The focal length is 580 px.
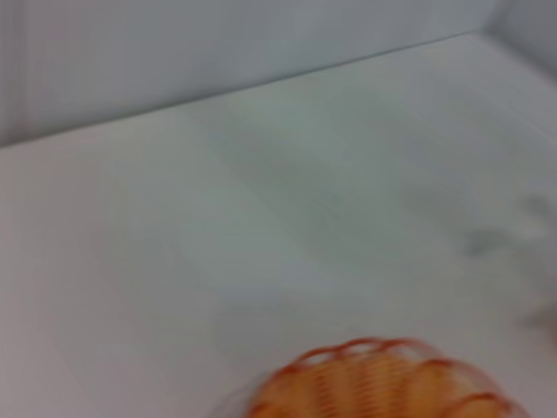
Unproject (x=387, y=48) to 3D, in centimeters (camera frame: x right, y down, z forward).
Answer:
(13.4, -19.8, 71.6)

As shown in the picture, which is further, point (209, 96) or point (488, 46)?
point (488, 46)

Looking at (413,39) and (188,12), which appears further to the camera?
(413,39)

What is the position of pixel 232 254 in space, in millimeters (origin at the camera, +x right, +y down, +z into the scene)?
(-32, 32, 403)

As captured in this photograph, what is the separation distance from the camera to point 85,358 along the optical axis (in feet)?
1.031

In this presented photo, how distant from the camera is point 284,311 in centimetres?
38.4

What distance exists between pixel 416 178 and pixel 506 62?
0.402 m

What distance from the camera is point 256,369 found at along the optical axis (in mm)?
346

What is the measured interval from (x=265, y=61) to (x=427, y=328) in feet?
0.950

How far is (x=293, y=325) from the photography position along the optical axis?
1.244 ft

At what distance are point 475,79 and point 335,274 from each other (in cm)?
46.2

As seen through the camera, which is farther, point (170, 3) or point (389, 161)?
point (389, 161)

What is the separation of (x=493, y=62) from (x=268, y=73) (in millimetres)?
416

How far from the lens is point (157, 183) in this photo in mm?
424

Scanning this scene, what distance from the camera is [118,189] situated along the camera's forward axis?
406mm

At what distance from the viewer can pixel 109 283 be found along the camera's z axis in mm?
351

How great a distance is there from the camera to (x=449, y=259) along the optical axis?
0.485 metres

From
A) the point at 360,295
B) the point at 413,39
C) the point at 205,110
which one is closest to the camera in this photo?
the point at 360,295

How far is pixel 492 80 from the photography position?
78.8 cm

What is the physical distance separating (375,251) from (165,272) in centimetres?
17.3

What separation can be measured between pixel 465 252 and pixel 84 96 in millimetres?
333

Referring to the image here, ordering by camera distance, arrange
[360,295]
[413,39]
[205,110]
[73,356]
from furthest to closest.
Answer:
[413,39] → [205,110] → [360,295] → [73,356]

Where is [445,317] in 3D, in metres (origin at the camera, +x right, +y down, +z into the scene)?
(0.124, 0.081, 0.434)
